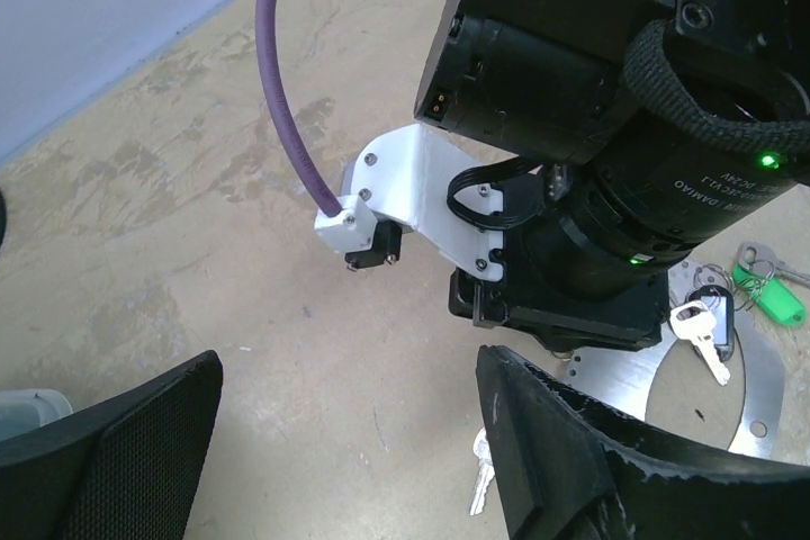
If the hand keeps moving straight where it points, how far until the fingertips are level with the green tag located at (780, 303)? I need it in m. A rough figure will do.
0.10 meters
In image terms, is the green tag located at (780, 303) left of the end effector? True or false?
false
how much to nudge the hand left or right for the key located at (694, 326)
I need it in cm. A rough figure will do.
20 centimeters to the right
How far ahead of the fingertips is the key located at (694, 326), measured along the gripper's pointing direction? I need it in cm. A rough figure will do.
9 centimeters
